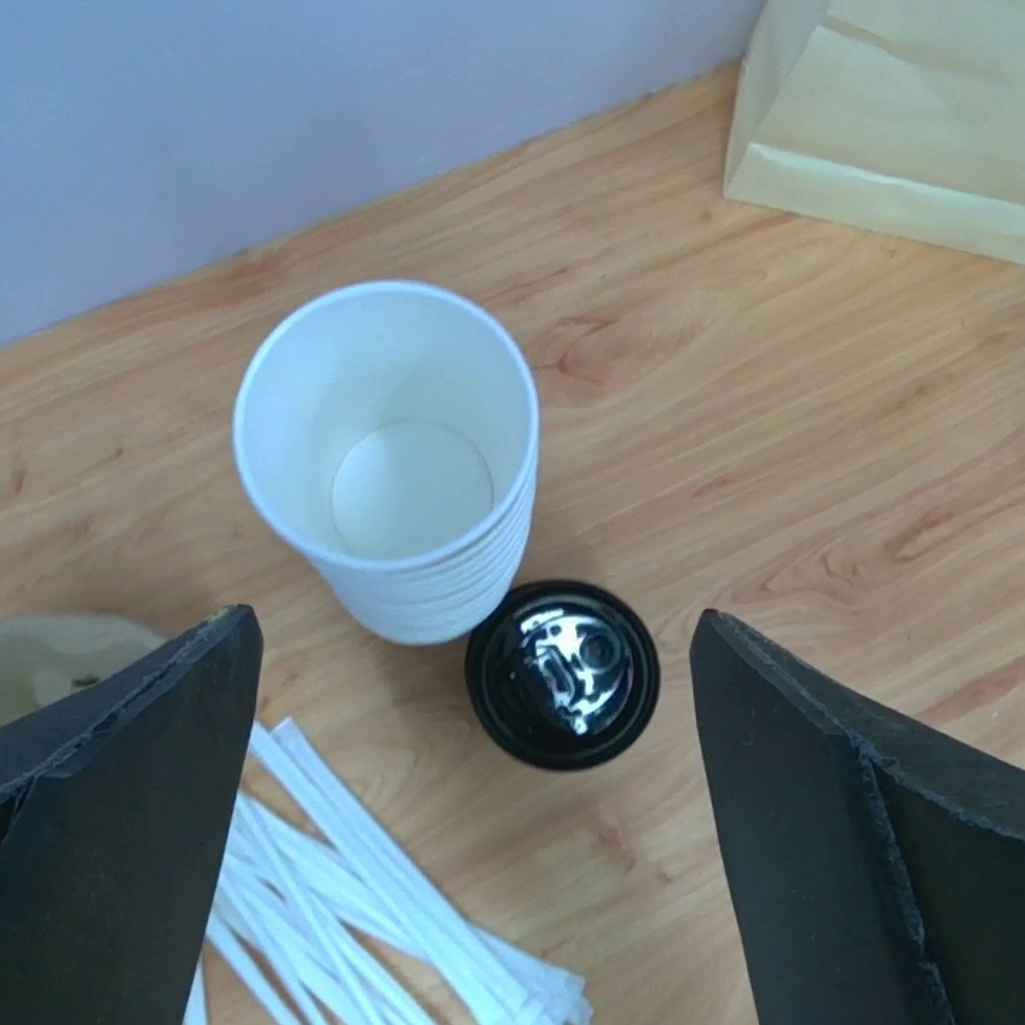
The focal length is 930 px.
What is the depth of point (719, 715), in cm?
13.3
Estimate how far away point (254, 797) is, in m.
0.499
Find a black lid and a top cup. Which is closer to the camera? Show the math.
Black lid: pixel (558, 649), depth ≈ 43.5 cm
Top cup: pixel (387, 417), depth ≈ 34.9 cm
Compare the depths: 34.9 < 43.5
Closer: top cup
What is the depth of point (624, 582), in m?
0.545
